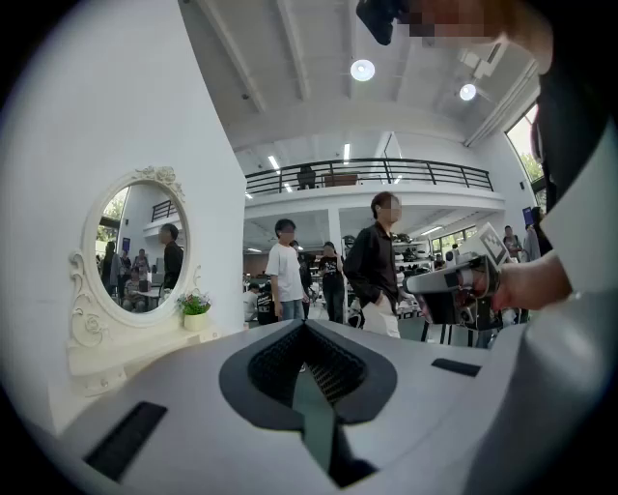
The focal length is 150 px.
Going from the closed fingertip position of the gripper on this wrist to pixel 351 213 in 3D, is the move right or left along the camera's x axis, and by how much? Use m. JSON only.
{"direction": "right", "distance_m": 1.095}

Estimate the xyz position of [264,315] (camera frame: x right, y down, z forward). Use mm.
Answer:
(-869, 1375, 2730)

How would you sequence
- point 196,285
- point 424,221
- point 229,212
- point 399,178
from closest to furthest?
point 196,285
point 229,212
point 399,178
point 424,221

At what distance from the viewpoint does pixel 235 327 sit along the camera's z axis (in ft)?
3.320

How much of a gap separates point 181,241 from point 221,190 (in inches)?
20.91

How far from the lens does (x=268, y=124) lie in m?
3.546

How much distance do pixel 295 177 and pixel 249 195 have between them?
4.654 feet

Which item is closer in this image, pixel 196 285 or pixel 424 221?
pixel 196 285

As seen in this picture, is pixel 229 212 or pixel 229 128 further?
pixel 229 128

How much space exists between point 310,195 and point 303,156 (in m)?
3.027

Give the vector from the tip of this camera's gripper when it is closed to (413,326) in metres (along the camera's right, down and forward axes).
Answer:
(2.000, 1.426, 2.076)

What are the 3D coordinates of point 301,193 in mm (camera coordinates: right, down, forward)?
(-120, -1216, 3156)

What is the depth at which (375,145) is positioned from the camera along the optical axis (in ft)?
14.438

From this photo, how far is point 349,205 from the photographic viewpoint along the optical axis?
118.97 inches

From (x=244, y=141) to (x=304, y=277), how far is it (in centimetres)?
474.4

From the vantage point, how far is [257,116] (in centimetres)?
333.6

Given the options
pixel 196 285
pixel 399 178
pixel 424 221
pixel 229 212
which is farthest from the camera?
pixel 424 221

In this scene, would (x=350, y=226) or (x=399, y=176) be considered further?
(x=350, y=226)

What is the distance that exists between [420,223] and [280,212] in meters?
4.787

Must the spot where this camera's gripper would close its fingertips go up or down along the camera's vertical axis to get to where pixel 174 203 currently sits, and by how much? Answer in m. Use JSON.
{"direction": "up", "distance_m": 0.281}

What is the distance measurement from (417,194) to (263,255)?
5.924 m

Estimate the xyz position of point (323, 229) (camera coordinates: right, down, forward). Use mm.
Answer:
(563, -609, 4805)

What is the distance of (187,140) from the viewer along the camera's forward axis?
0.604 meters

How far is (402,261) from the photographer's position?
280.8 centimetres

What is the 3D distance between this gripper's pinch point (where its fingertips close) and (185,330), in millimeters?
785

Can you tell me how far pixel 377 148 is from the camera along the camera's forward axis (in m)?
4.524

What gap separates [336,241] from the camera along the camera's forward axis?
2.896 meters
